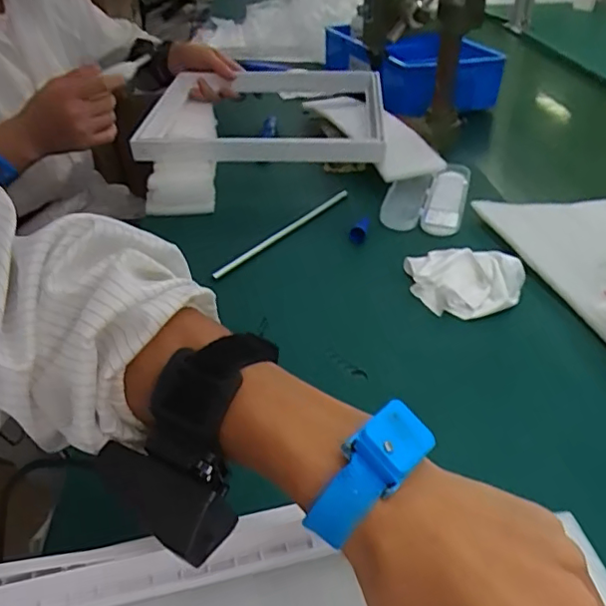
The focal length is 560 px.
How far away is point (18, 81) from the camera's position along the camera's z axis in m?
0.759

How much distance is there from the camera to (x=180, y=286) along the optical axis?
0.277 m

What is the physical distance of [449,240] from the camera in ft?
2.038

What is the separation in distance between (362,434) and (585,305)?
366 mm

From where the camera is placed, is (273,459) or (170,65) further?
(170,65)

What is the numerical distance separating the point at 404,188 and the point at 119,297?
1.673 feet

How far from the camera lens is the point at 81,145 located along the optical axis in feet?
2.249

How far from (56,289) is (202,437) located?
0.096 m

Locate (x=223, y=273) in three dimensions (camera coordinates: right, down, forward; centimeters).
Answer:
(-8.1, -3.0, 56.6)

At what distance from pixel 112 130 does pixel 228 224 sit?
7.58 inches

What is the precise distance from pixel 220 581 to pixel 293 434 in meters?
0.129

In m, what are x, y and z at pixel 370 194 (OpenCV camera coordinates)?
(0.083, -0.133, 0.686)

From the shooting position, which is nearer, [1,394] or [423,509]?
[423,509]

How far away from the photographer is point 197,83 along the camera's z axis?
0.857 metres

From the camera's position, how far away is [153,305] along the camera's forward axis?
0.261 m

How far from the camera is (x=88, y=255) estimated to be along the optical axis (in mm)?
271

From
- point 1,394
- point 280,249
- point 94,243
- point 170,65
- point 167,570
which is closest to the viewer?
point 1,394

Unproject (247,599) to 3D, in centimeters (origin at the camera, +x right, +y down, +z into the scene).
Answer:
(-3.1, 16.5, 30.9)

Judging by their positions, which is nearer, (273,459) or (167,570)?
(273,459)

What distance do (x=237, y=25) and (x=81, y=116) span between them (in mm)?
721

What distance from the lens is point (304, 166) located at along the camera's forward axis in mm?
710

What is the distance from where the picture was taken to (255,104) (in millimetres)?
868

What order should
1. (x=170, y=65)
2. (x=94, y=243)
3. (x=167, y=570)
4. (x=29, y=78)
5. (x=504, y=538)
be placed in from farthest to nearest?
(x=170, y=65), (x=29, y=78), (x=167, y=570), (x=94, y=243), (x=504, y=538)
